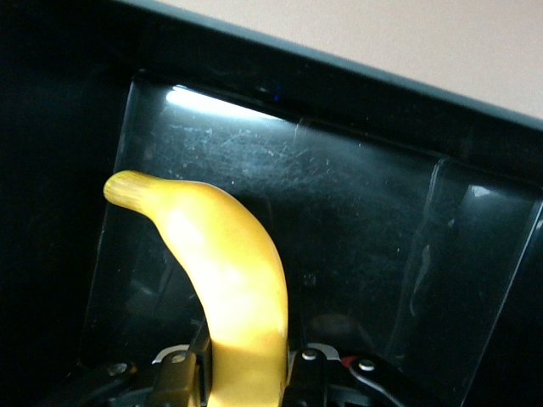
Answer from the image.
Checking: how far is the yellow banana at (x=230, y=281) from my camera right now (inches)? about 5.1 inches
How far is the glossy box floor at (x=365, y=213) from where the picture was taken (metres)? about 0.232 metres
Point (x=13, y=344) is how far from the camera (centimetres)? about 17.7 centimetres
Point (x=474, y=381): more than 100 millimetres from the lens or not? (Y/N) Y
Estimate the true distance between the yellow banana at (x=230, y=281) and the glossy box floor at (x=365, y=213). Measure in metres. about 0.134 metres
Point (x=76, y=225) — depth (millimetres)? about 201 millimetres
